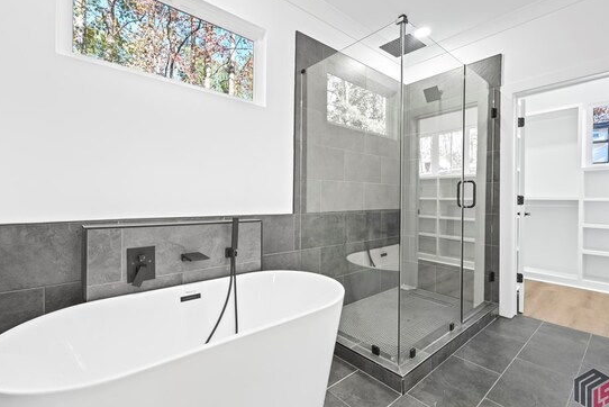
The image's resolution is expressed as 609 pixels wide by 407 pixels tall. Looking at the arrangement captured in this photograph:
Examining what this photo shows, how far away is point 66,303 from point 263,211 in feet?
3.95

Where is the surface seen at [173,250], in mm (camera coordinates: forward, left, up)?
(1714, 766, -271)

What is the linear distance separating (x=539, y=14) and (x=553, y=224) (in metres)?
2.69

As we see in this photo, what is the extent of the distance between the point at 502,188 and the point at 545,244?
78.3 inches

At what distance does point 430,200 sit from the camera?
257cm

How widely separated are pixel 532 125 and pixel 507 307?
272 centimetres

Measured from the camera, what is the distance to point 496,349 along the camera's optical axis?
82.1 inches

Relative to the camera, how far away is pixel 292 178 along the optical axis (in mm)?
2353

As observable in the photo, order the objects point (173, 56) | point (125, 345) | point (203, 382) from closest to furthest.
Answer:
point (203, 382), point (125, 345), point (173, 56)

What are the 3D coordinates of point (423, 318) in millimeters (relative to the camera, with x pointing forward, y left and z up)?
(2258, -917, -888)

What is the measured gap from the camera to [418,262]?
98.4 inches

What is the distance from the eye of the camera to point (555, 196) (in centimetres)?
371

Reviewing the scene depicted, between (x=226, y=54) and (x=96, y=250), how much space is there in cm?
150

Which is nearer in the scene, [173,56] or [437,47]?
[173,56]

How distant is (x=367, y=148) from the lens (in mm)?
2567

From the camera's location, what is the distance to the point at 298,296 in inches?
74.0

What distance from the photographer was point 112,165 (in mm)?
1543

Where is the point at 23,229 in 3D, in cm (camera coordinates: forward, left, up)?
(133, 127, -12)

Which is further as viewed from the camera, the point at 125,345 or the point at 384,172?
the point at 384,172

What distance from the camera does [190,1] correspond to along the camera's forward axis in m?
1.84

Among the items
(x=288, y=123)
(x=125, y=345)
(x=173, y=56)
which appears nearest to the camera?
(x=125, y=345)

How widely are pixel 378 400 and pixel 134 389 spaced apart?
1.25 meters

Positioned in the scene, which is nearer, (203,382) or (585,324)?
(203,382)
